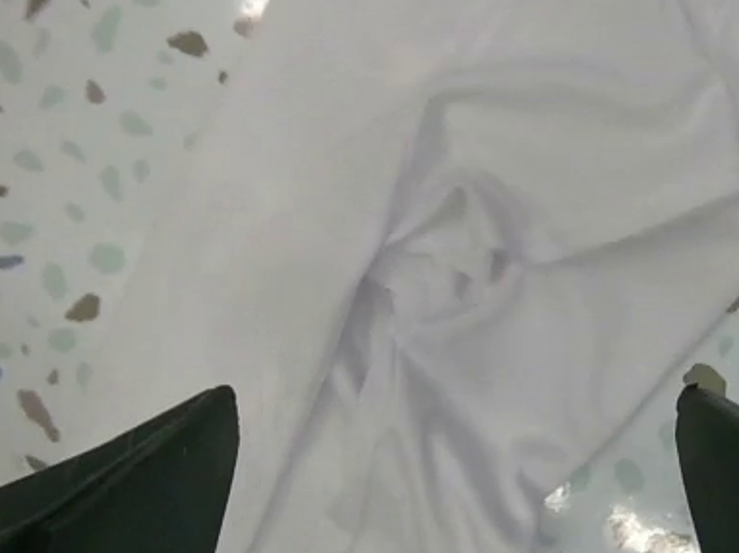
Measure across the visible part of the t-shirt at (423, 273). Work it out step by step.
Physical span: about 22.1 cm
Opposite edges: (218, 115), (619, 424)
Span in the image = sqrt((619 - 218)^2 + (424 - 115)^2) = 506 px
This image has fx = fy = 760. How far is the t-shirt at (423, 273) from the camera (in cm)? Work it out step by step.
Distance from the camera = focal length * physical span / span in the image = 760 * 22.1 / 506 = 33.2 cm
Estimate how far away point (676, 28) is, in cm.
29.8
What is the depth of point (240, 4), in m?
0.330
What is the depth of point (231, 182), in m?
0.340
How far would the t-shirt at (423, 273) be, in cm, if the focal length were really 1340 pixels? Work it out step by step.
Distance from the camera = focal length * physical span / span in the image = 1340 * 22.1 / 506 = 58.5 cm
